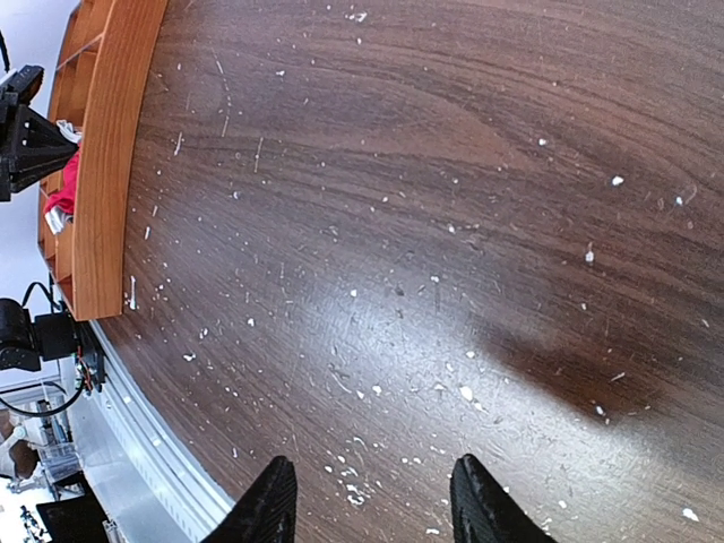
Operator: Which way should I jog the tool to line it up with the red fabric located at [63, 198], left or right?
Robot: Left.
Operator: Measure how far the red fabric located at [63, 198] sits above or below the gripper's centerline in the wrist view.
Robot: Up by 4.0 centimetres.
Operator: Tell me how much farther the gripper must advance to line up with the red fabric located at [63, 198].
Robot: 20.5 centimetres.
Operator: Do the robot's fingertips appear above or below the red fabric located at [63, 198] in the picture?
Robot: Below.
